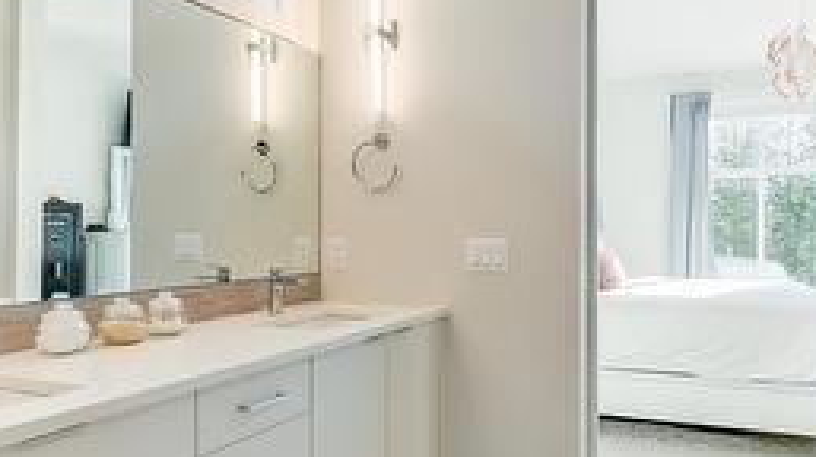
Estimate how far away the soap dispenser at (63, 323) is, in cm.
159.6
